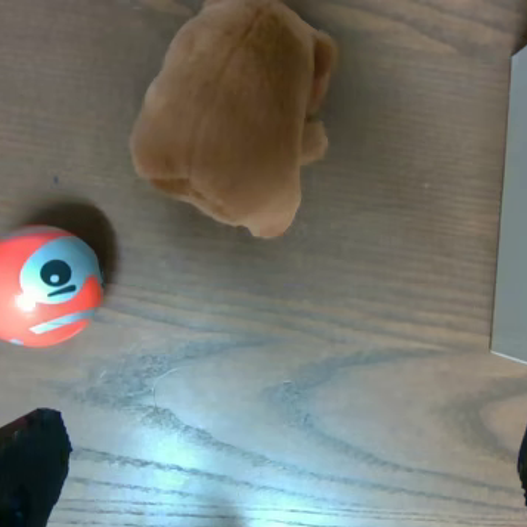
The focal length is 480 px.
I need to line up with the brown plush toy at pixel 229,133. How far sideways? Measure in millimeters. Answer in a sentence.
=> Compared with the fingertips, the brown plush toy at pixel 229,133 sits off to the side by 25 millimeters to the left.
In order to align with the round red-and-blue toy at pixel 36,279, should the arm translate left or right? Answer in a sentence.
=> To reach the round red-and-blue toy at pixel 36,279, the hand has to go left.
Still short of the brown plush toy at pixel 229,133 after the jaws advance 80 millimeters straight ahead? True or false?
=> true
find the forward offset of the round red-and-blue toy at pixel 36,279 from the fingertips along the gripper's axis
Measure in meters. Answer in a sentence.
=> Moving straight along its axis, the tool tip reaches the level of the round red-and-blue toy at pixel 36,279 after 0.12 meters.
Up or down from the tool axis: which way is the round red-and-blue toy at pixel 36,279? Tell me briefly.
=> Shift down.
